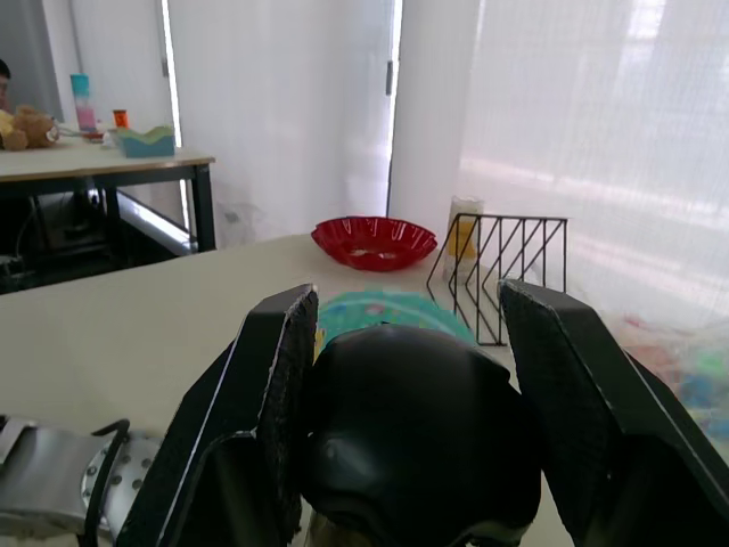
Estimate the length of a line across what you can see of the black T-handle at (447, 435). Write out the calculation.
True size ≈ 4.0 cm
Edge pixels: (308, 435), (538, 435)
Size in pixels = 538 − 308 = 230 px
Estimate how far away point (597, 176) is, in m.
0.76
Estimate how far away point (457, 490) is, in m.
0.07
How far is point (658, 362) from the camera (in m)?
0.52
